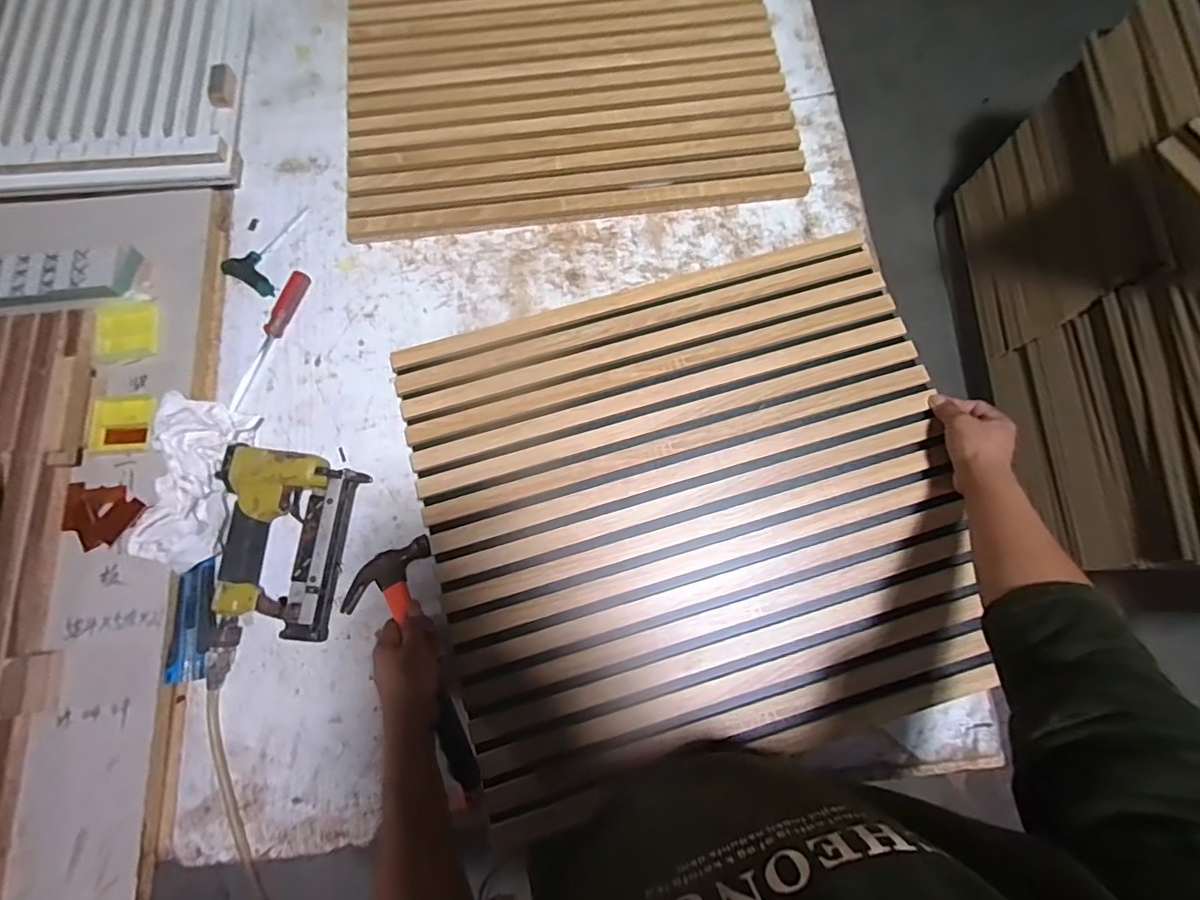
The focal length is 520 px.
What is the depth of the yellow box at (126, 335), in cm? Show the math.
Edge pixels: (94, 331), (159, 331)
Real span: about 7.5 cm
Apparent span = 159 - 94 = 65 px
Distance from the camera = focal length * real span / apparent span = 520 * 7.5 / 65 = 60.0 cm
